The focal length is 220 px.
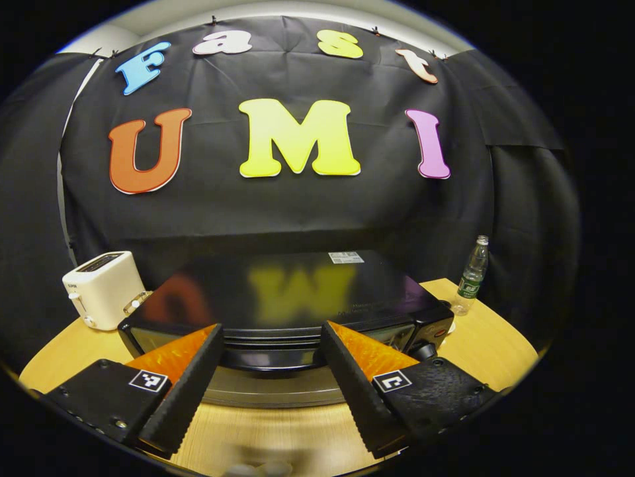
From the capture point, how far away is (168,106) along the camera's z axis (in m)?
0.382

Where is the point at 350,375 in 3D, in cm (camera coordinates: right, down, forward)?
(2.0, 7.3, 8.0)

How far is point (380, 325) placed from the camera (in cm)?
14.8

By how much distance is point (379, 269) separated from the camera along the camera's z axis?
0.835 feet

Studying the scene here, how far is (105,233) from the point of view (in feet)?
1.300

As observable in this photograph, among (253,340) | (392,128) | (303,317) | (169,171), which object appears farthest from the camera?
(392,128)

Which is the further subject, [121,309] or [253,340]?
[121,309]

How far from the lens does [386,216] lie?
58.3cm

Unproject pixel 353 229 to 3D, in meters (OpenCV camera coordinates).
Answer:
(0.099, -0.027, 0.569)

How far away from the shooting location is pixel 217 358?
106 millimetres

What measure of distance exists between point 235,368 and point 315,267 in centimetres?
16.9

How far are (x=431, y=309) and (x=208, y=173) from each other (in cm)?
54.6

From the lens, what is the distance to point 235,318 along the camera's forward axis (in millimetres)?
150

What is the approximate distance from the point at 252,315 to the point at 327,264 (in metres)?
0.134

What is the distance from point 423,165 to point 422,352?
0.610 meters

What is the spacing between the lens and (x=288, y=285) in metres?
0.211

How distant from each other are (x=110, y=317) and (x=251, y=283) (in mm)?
361

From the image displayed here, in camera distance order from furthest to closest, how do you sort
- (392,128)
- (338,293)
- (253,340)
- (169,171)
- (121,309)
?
1. (392,128)
2. (169,171)
3. (121,309)
4. (338,293)
5. (253,340)

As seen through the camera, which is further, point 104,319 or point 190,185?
point 190,185

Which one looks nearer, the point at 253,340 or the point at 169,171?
the point at 253,340

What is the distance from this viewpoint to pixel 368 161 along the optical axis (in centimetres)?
55.0

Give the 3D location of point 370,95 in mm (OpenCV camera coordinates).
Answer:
(199, -506, 510)

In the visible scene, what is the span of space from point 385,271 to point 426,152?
55.1cm
